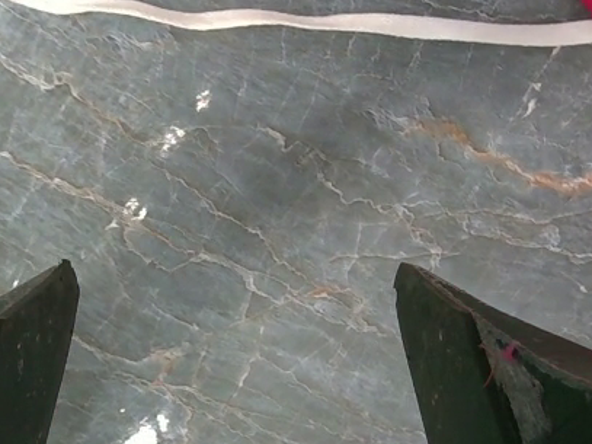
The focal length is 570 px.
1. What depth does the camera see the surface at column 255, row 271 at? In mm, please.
253 mm
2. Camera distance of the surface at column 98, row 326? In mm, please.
264 mm
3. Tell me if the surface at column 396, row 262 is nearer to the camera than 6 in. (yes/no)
No
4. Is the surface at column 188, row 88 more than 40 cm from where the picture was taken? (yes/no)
No
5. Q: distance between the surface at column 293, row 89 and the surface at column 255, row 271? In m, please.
0.083 m
